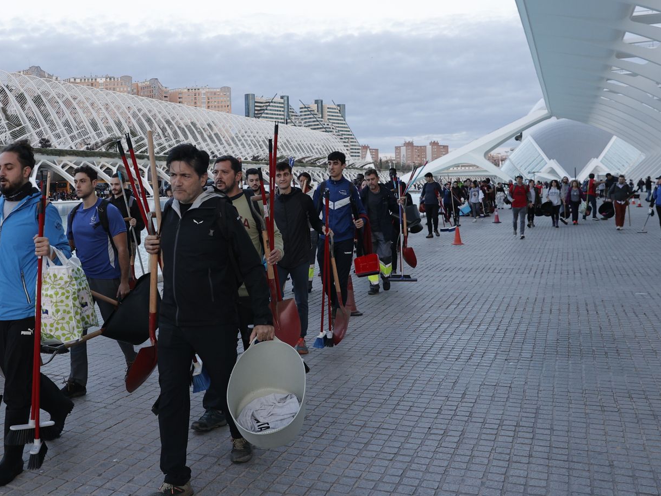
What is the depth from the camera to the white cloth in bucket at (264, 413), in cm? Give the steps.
Edges: (237, 421), (299, 402)
True span across the view ≈ 35.4 cm
Apparent span = √((299 − 237)² + (421 − 402)²) = 65 px
Focal length ≈ 700 px
Distance = focal length × true span / apparent span = 700 × 35.4 / 65 = 381.2 cm
